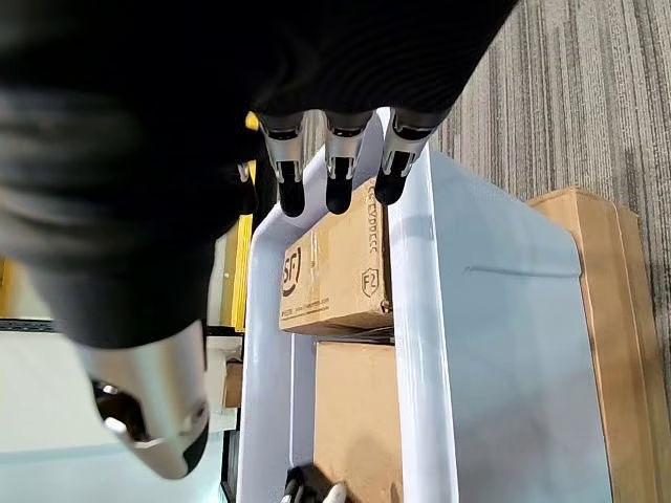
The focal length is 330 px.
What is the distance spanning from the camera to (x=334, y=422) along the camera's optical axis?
0.41 metres

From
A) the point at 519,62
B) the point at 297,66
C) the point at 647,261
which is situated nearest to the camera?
the point at 297,66

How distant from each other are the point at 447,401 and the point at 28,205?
0.19 m

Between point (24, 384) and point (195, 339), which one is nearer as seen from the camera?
point (195, 339)

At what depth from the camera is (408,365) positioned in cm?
19.1

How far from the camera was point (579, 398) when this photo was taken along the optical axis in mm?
309

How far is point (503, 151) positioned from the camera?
23.45 inches

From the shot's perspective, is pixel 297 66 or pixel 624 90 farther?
pixel 624 90

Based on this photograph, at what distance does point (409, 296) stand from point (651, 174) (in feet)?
1.50

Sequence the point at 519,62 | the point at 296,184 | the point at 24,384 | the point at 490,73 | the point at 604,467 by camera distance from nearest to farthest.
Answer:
the point at 296,184
the point at 604,467
the point at 519,62
the point at 490,73
the point at 24,384

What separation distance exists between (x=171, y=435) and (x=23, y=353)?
1.68 meters

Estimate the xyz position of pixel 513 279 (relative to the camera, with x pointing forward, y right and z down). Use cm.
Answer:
(28.2, 16.4, 1.0)

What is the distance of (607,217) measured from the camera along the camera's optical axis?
376mm

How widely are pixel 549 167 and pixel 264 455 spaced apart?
2.057 ft

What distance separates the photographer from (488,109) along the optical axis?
24.72 inches

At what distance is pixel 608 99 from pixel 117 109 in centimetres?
64.4

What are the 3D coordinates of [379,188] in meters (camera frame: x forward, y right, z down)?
(0.153, 0.027, -0.037)

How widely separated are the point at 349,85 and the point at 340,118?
51mm

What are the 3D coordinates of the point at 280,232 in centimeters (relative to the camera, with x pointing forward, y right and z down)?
(48.5, -5.8, -5.2)

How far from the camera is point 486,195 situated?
0.28 metres

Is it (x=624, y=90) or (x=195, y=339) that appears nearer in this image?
(x=195, y=339)

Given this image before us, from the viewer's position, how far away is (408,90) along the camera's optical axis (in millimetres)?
76

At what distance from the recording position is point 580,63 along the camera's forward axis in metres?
0.50
